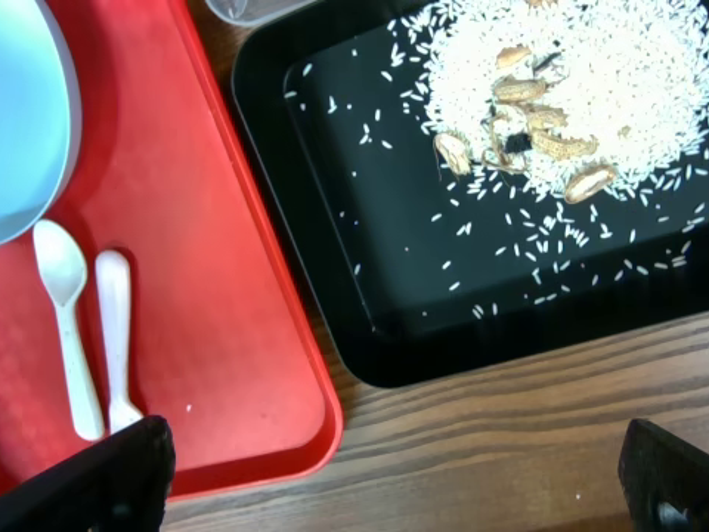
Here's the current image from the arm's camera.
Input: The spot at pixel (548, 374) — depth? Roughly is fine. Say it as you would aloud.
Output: two hundred seventy-one millimetres
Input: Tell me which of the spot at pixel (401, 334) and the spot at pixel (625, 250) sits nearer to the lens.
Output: the spot at pixel (625, 250)
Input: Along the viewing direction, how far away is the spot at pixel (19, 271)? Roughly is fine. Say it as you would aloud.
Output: three hundred twenty-eight millimetres
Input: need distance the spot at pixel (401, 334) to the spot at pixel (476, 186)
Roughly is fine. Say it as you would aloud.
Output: ninety-six millimetres
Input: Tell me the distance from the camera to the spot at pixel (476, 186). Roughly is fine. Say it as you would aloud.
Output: two hundred forty-seven millimetres
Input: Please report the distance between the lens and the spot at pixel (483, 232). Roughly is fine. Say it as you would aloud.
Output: two hundred fifty-four millimetres
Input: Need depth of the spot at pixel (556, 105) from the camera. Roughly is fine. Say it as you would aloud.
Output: two hundred twenty-five millimetres
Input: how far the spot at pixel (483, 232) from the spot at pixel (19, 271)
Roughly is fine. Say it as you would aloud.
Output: two hundred ninety-six millimetres
